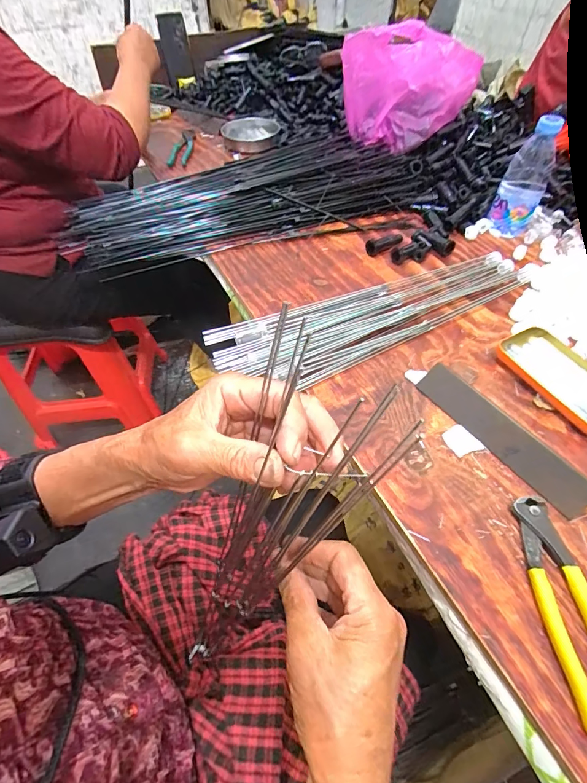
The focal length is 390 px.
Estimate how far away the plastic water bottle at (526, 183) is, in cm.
59.4
